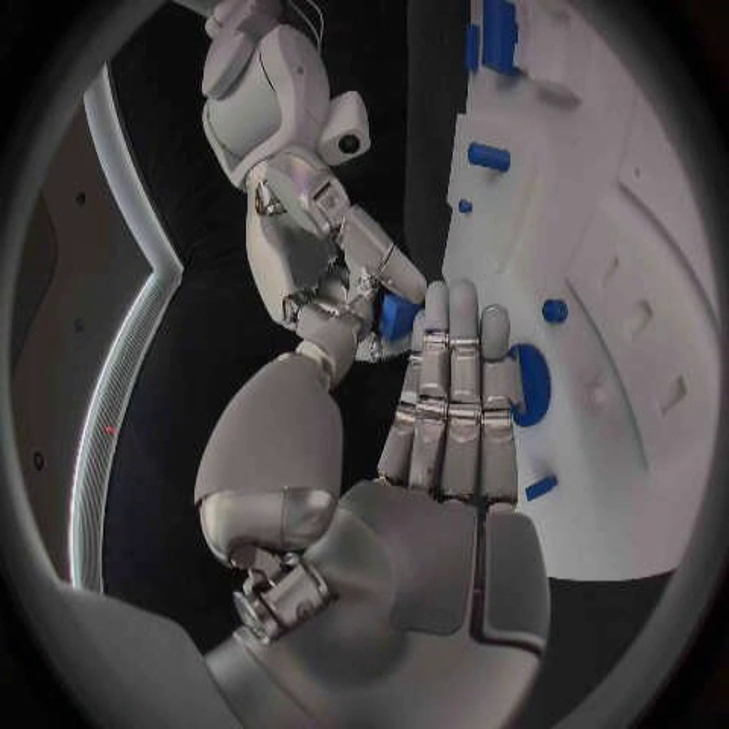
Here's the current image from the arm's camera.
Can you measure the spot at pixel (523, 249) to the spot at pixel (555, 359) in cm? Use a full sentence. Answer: The straight-line distance between the spot at pixel (523, 249) and the spot at pixel (555, 359) is 8.2 centimeters.
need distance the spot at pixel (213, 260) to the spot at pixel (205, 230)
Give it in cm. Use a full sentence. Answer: distance from the spot at pixel (213, 260) to the spot at pixel (205, 230) is roughly 22.8 centimeters
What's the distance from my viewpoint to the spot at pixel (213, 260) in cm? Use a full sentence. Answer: The spot at pixel (213, 260) has a depth from the camera of 133.0 centimeters.
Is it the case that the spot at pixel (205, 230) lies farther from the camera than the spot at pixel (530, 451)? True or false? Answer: True.
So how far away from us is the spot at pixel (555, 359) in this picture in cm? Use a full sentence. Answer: The photo places the spot at pixel (555, 359) at a depth of 12.5 centimeters.
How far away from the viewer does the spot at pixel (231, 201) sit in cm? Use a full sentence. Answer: From the lens, the spot at pixel (231, 201) is about 113.0 centimeters away.
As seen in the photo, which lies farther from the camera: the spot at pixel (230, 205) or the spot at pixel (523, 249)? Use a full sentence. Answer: Between the spot at pixel (523, 249) and the spot at pixel (230, 205), the one that lies farther from the camera is the spot at pixel (230, 205).
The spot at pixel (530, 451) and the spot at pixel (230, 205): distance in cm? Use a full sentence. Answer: distance from the spot at pixel (530, 451) to the spot at pixel (230, 205) is roughly 183.9 centimeters
